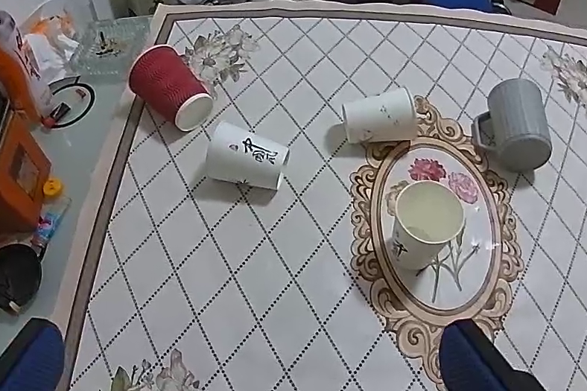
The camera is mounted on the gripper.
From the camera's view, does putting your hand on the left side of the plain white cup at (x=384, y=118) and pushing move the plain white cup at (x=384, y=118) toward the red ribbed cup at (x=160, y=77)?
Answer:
No.
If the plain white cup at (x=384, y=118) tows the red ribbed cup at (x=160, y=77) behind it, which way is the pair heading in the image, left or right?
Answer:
Right.
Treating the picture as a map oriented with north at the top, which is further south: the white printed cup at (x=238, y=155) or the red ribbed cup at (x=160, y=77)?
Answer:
The white printed cup.
